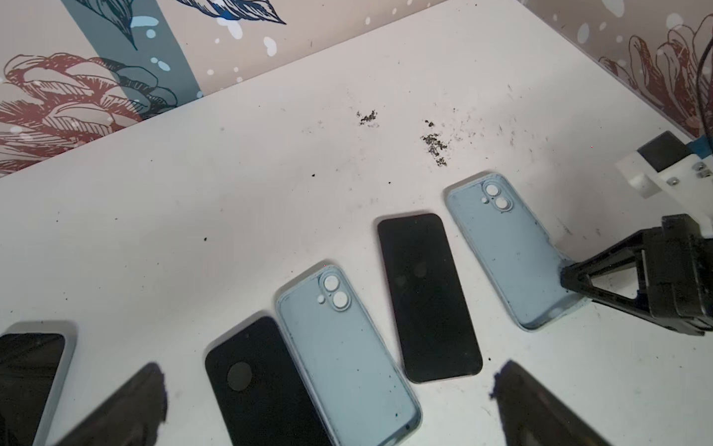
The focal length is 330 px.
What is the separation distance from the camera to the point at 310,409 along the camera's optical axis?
30.0 cm

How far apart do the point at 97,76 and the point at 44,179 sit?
0.135 meters

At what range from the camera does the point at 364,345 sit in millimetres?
328

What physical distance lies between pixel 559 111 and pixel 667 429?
1.059ft

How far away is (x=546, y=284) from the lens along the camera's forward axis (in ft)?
1.186

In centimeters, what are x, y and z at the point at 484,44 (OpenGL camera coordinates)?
(19.0, 25.1, -49.8)

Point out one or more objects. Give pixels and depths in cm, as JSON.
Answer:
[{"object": "cased phone", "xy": [3, 406], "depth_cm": 28.0}, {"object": "bare phone", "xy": [426, 299], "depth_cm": 34.4}]

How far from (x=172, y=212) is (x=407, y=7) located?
463 mm

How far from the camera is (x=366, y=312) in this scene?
337 millimetres

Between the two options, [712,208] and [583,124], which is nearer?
[712,208]

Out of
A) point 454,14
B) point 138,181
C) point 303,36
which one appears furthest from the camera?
point 454,14

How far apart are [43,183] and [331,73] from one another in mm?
387

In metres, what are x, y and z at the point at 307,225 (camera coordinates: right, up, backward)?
(-0.056, -0.001, -0.372)

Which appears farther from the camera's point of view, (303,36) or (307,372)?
(303,36)

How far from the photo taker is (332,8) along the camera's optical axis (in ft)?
1.512

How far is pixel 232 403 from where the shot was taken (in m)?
0.298

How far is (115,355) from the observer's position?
311 millimetres

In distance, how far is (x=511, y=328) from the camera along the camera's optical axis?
344mm
